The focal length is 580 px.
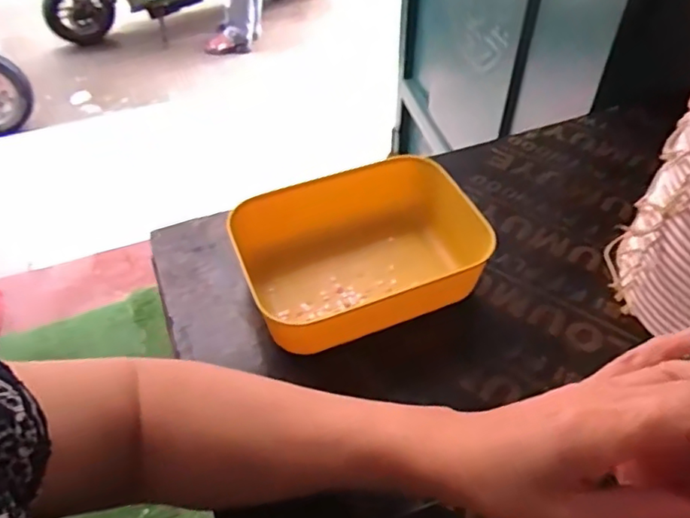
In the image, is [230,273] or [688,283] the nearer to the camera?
[688,283]

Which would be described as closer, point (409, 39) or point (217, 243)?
point (217, 243)

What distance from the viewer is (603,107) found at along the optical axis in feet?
2.201

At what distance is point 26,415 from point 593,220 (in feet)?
1.565

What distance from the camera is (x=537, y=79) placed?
3.043 feet

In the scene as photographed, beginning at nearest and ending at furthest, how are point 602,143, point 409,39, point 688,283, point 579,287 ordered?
point 688,283 → point 579,287 → point 602,143 → point 409,39

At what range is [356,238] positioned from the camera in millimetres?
510

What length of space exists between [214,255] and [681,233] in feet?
1.209

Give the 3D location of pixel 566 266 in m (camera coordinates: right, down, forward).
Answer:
(0.193, 0.006, 0.498)

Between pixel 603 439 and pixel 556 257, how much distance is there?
0.290 m

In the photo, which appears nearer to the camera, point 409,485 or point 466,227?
point 409,485

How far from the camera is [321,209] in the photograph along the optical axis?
1.648 feet

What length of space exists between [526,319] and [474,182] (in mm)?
176

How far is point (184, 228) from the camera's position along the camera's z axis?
53.6 cm

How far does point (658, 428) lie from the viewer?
0.766 ft

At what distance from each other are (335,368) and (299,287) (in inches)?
3.14

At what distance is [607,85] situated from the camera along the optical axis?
0.665 metres

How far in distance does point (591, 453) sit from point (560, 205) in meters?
0.358

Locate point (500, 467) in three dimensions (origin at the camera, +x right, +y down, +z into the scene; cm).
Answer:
(7.0, 9.4, 25.9)

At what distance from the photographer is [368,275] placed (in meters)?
0.488

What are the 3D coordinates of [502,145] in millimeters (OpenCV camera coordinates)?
(171, -123, 621)

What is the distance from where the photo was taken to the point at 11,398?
261mm

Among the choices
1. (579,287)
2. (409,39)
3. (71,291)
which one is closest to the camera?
(579,287)
